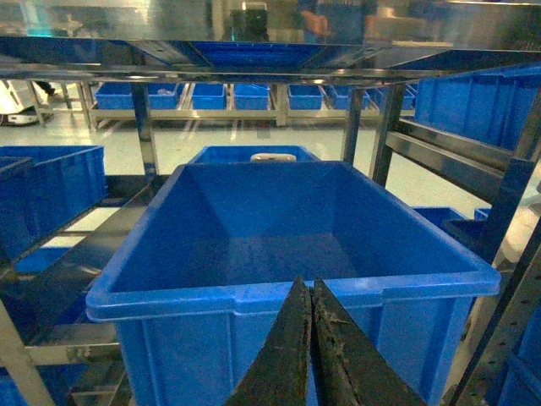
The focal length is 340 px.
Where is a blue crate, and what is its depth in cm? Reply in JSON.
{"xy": [192, 296], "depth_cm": 25.6}
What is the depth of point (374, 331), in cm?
29.0
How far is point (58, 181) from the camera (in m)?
0.824
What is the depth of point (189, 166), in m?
0.688
